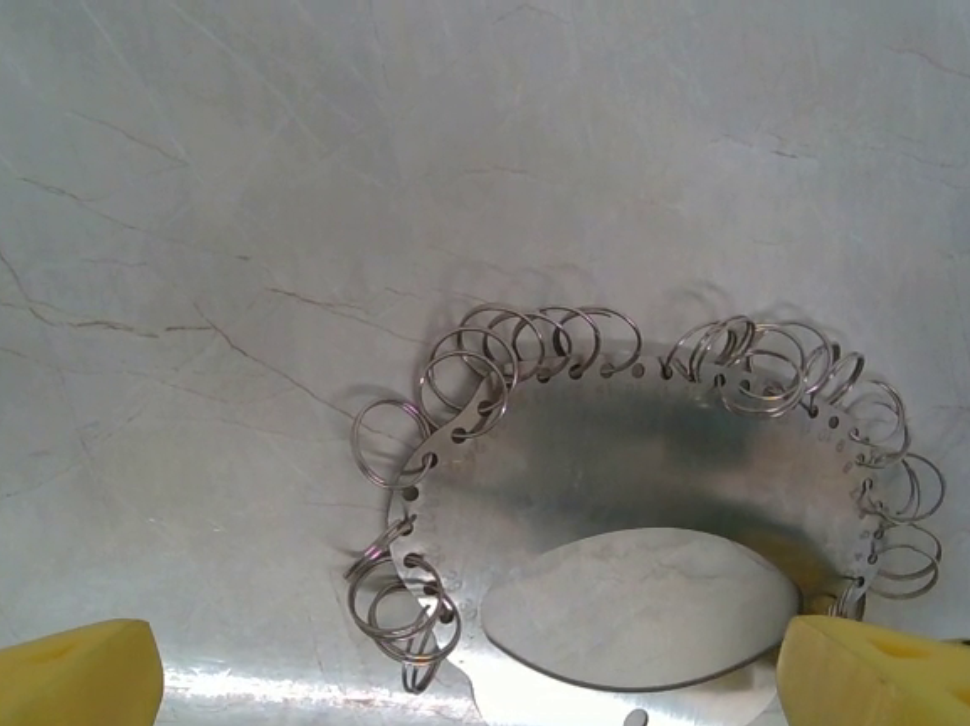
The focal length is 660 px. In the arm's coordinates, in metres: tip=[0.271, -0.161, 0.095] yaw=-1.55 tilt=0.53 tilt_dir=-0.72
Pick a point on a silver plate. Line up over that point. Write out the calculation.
Silver plate: at (607, 454)
Going straight down, the gripper lands at: (350, 527)
Gap right in the image ≈ 0.073 m
Gap up in the image ≈ 0.013 m
Image right, in the arm's axes = (cos(yaw), sin(yaw)) = (cos(-1.55), sin(-1.55)) = (0.021, -1.000)
Image up, in the arm's axes = (-sin(yaw), cos(yaw)) = (1.000, 0.021)
Move = gap right * image right + gap up * image up = 0.073 * (0.021, -1.000) + 0.013 * (1.000, 0.021) = (0.015, -0.073) m
Target = tip + move = (0.271, -0.161) + (0.015, -0.073) = (0.286, -0.234) m
Distance to move = sqrt(0.015^2 + (-0.073)^2) = 0.075 m
Lined up before the move (within 0.02 m)? 0.075 >= 0.02, so no
